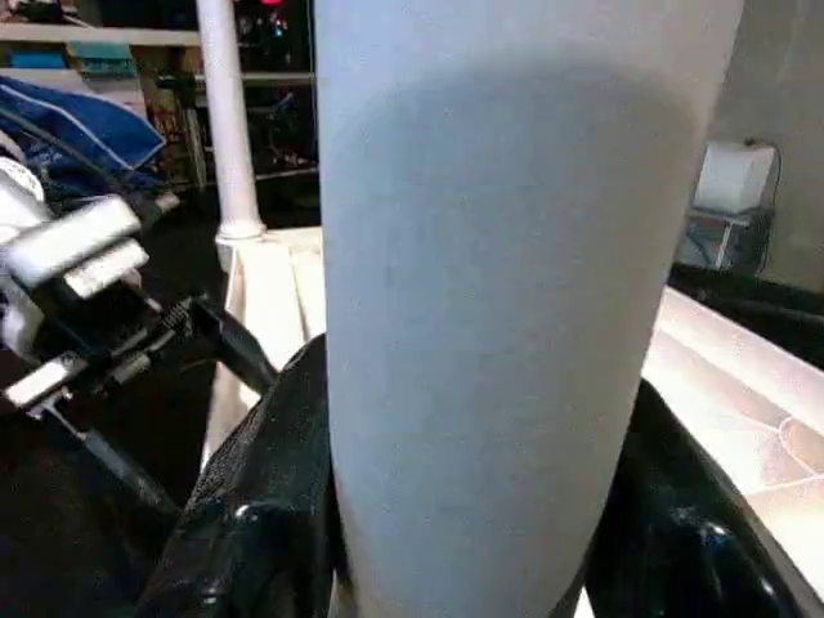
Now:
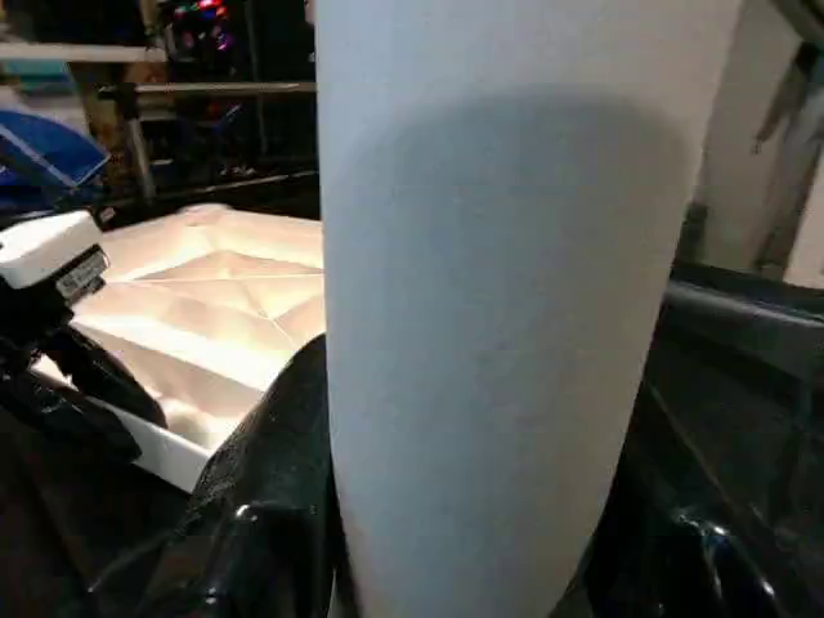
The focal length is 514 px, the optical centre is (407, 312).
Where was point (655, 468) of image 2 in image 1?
on the gripper
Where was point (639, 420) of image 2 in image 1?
on the gripper
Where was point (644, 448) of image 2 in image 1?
on the gripper
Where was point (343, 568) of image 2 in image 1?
on the gripper
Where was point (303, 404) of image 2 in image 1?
on the gripper
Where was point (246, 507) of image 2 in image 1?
on the gripper
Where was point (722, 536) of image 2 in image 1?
on the gripper
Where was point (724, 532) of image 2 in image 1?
on the gripper
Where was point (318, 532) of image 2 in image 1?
on the gripper
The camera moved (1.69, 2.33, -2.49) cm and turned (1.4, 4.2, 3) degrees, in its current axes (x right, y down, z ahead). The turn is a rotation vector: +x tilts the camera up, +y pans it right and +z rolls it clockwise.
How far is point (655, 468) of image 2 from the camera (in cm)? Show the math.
In image 1: it moves with the camera, so can't triangulate
Depth by eye: about 6.5 cm
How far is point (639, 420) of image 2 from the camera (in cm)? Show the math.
In image 1: it moves with the camera, so can't triangulate
Depth by eye: about 7.3 cm
